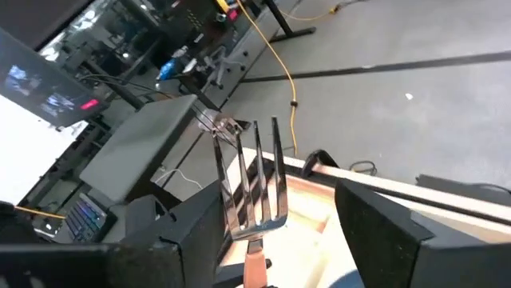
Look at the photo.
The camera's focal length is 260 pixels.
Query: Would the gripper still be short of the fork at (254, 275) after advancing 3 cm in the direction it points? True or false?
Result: True.
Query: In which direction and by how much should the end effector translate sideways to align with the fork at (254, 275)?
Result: 1.4 cm to the left.
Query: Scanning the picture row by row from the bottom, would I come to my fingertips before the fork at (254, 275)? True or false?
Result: False.
